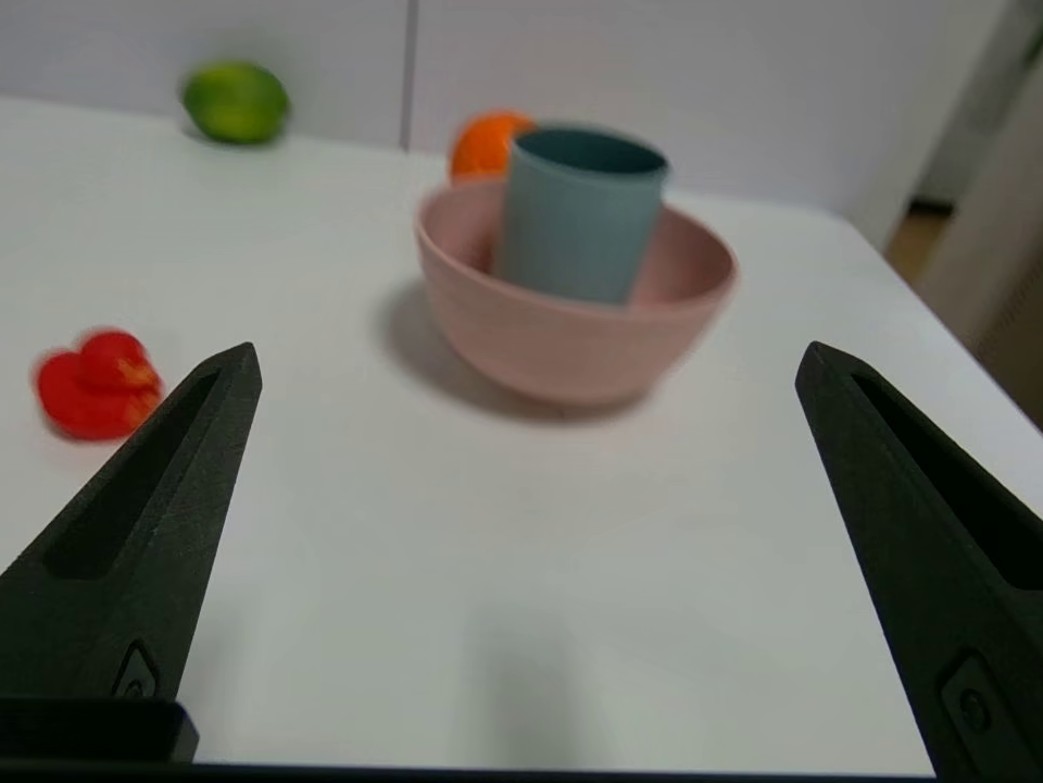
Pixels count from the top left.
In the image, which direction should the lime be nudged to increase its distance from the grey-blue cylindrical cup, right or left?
Left.
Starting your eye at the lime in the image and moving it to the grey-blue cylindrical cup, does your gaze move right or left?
Right.
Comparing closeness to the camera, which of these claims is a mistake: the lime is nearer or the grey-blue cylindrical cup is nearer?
The lime is nearer.
